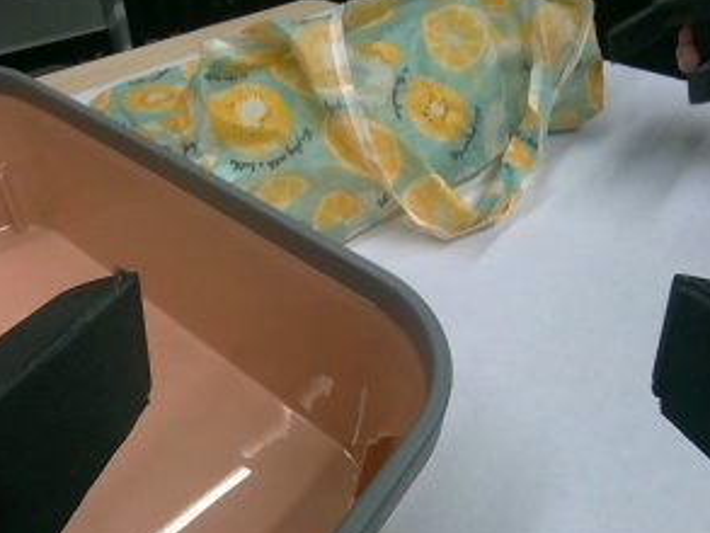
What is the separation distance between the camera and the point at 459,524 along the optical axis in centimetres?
19.3

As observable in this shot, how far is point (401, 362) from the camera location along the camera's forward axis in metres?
0.164

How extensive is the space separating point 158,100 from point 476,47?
0.227 m

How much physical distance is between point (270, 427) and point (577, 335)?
0.157m

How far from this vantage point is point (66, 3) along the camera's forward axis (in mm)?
1693

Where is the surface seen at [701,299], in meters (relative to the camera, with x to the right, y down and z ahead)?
(0.050, 0.005, 0.075)

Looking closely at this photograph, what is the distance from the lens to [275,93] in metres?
0.286

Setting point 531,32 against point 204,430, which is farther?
point 531,32

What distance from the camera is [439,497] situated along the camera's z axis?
0.199 m

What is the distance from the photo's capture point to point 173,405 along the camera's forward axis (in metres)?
0.218

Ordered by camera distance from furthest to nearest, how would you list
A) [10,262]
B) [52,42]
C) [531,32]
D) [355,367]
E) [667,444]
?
[52,42] → [531,32] → [10,262] → [667,444] → [355,367]

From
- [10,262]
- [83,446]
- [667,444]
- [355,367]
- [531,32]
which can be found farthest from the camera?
[531,32]

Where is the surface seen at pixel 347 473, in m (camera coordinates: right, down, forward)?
(-0.003, 0.080, 0.204)

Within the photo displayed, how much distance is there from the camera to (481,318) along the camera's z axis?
267 millimetres

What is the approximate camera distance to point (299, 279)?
0.182 m

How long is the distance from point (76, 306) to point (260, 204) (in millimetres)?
111

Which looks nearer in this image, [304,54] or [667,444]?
[667,444]

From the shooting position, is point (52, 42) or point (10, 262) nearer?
point (10, 262)

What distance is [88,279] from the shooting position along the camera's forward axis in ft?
0.856

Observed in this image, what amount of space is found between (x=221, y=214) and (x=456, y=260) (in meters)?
0.150

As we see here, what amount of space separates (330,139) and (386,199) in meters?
0.047

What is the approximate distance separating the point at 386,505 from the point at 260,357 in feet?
0.389

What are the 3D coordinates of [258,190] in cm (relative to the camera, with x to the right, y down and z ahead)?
(-5.0, -4.0, 27.1)
